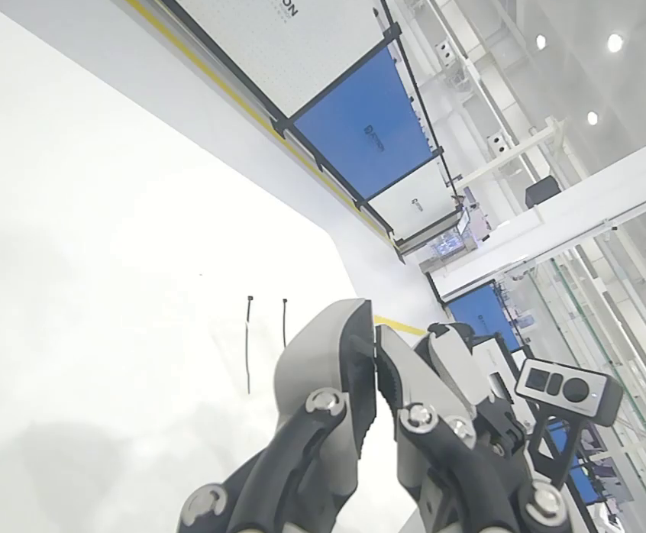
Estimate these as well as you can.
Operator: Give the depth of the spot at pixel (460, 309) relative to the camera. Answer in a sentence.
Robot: The spot at pixel (460, 309) sits about 3.56 metres away.
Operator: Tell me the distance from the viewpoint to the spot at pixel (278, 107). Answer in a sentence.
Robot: I'd estimate 2.18 metres.
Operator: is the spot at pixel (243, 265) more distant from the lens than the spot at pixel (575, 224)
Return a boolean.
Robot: False
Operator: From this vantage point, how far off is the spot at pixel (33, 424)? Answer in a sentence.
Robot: Its depth is about 0.21 metres.
